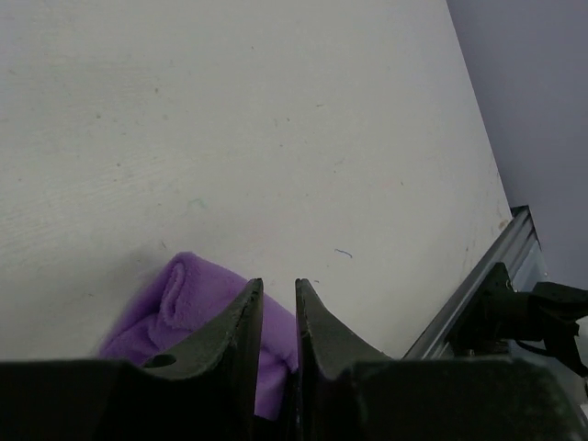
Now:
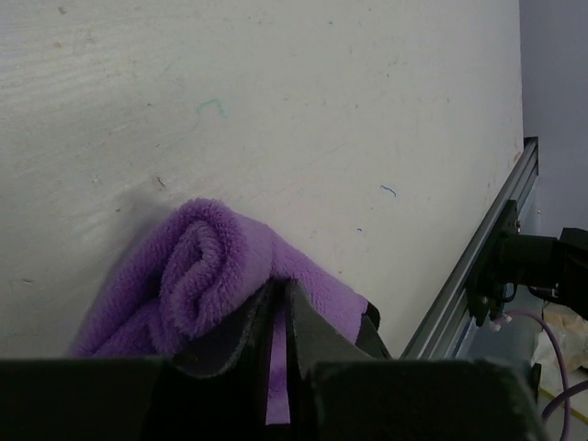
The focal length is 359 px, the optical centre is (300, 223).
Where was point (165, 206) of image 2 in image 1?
[166, 259]
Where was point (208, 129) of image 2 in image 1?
[193, 215]
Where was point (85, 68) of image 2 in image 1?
[127, 189]
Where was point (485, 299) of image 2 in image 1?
[471, 351]
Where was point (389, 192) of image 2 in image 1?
[344, 254]
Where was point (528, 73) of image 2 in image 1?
[505, 153]
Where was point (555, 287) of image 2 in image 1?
[542, 340]
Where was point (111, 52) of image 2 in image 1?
[140, 180]
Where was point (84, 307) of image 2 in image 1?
[116, 313]
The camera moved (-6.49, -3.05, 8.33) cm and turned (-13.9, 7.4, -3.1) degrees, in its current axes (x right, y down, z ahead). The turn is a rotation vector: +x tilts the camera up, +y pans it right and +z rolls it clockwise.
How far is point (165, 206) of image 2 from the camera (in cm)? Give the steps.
Match in image 1: (166, 259)
Lens distortion: small
Corrected for the turn = (166, 259) rotated by (13.9, -7.4, 3.1) degrees = (109, 162)
Disparity in x = 109 - 165 = -56 px
Pixels from centre = 109 - 300 = -191 px
Depth = (focal length × move right - pixels from centre × move ahead) / disparity = (359 × (-6.49) - (-191) × 8.33) / (-56) = (-2329.91 - (-1591.03)) / (-56) = -738.88 / (-56) = 13.2 cm
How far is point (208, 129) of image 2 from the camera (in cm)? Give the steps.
Match in image 1: (193, 215)
Lens distortion: small
Corrected for the turn = (193, 215) rotated by (13.9, -7.4, 3.1) degrees = (138, 115)
Disparity in x = 138 - 208 = -70 px
Pixels from centre = 138 - 300 = -162 px
Depth = (focal length × move right - pixels from centre × move ahead) / disparity = (359 × (-6.49) - (-162) × 8.33) / (-70) = (-2329.91 - (-1349.46)) / (-70) = -980.45 / (-70) = 14.0 cm
